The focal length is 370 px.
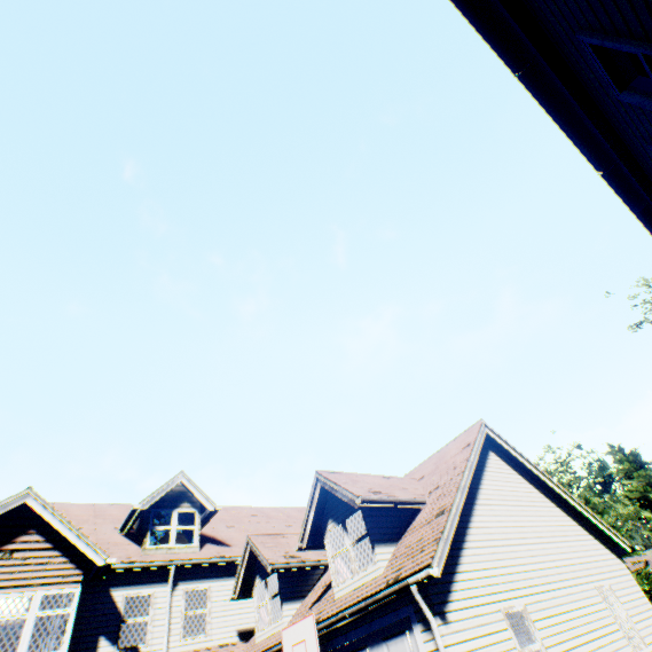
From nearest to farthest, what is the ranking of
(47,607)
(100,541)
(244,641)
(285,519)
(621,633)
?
1. (621,633)
2. (47,607)
3. (244,641)
4. (100,541)
5. (285,519)

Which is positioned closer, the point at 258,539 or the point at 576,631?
the point at 576,631

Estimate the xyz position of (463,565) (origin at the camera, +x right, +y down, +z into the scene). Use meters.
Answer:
(3.27, 5.69, 8.33)

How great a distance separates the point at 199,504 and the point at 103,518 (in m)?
4.59

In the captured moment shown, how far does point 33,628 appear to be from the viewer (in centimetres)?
1040

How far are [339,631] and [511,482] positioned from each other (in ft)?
23.3

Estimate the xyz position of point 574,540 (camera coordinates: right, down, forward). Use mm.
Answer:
(8321, 7182, 11649)

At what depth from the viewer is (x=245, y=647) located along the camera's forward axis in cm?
1278

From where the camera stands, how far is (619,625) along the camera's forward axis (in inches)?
409

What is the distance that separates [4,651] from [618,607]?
993 inches

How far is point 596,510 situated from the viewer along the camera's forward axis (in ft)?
116

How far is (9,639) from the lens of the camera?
1692 centimetres

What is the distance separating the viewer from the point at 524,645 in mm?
8075

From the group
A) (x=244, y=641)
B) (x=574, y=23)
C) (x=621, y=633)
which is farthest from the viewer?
(x=244, y=641)

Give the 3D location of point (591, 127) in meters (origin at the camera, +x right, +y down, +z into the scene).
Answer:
(3.79, -2.80, 5.20)

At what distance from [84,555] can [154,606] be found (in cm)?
315

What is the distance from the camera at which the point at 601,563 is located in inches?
455

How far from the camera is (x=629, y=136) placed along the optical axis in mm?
5023

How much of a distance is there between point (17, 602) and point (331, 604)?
1154 centimetres

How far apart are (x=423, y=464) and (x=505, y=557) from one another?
510cm

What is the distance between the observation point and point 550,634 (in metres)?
8.26

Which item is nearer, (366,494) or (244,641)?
(366,494)
